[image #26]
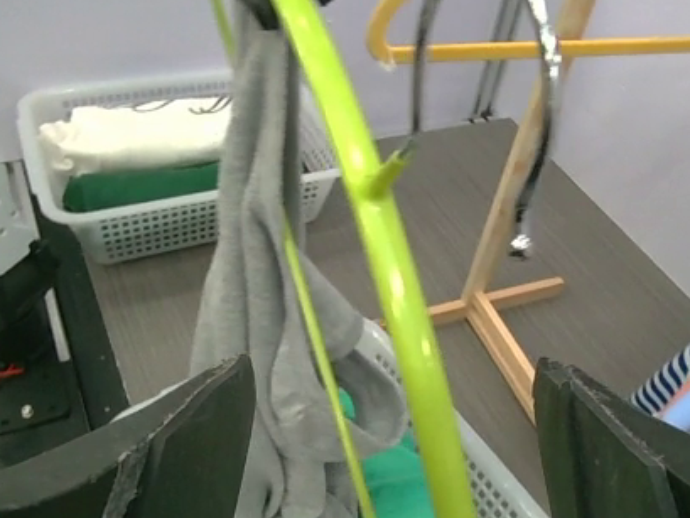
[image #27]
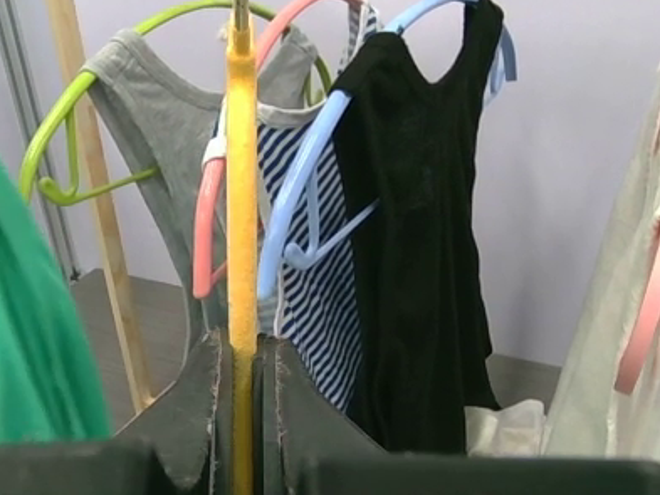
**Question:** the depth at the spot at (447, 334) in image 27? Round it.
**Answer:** 21 in

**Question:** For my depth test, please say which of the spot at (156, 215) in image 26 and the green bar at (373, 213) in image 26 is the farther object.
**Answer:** The spot at (156, 215) in image 26

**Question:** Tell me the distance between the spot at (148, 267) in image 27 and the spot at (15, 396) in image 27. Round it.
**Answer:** 34 in

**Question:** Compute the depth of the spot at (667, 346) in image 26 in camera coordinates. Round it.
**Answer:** 31 in

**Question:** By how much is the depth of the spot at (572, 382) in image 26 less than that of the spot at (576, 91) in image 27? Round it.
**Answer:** 25 in

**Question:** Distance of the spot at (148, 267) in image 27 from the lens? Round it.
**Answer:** 46 in

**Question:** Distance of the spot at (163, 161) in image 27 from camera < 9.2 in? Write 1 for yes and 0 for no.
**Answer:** 0

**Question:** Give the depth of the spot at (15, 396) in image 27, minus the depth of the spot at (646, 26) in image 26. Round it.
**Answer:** -20 in

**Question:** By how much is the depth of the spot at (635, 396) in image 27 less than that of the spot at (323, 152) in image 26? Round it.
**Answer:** 22 in

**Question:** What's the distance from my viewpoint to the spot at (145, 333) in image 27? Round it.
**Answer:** 40 in

